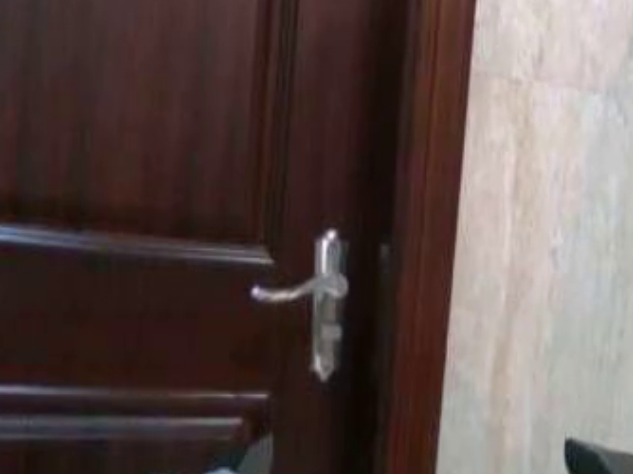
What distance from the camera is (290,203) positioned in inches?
31.07

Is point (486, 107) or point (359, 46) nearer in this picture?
point (486, 107)

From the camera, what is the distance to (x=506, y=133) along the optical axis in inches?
28.79

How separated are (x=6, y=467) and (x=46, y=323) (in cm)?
13.2

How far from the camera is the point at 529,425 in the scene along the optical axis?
761 mm

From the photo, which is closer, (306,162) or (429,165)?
(429,165)

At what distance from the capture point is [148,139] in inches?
29.66

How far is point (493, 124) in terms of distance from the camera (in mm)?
727

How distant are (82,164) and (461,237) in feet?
1.46

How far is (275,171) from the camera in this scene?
0.78 meters

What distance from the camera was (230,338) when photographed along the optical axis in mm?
785

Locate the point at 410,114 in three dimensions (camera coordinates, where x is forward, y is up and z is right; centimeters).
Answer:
(71.3, 10.8, 11.3)

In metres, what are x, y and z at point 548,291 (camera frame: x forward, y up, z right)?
(0.754, -0.051, 0.297)

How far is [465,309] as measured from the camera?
0.73m

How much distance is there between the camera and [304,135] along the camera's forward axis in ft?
2.58

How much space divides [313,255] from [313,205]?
0.05m

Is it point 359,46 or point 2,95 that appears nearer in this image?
point 2,95

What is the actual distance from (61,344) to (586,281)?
0.64 metres

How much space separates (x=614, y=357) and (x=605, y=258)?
102mm

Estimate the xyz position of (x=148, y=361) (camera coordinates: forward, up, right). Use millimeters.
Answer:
(767, -111, -196)

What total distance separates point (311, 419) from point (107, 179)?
1.097ft
